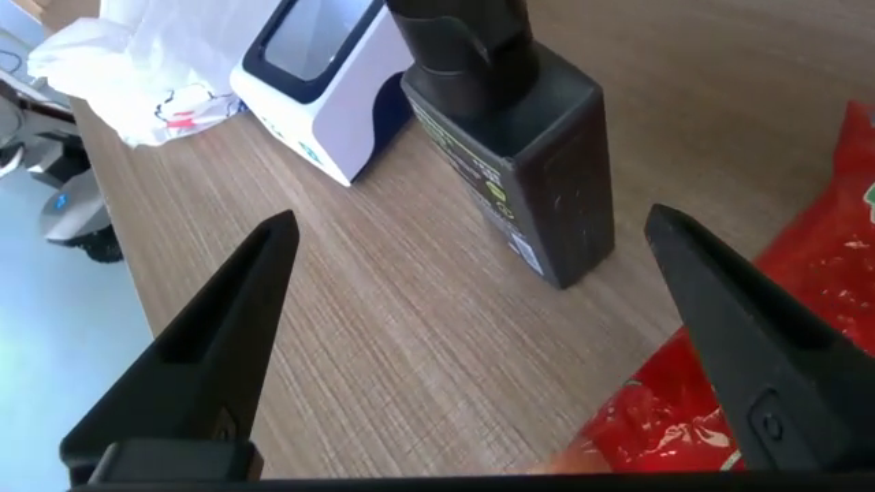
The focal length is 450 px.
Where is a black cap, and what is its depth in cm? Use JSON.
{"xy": [466, 34], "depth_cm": 9.9}
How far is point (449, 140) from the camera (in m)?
0.142
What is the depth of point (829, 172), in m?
0.181
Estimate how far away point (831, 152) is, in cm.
18.5
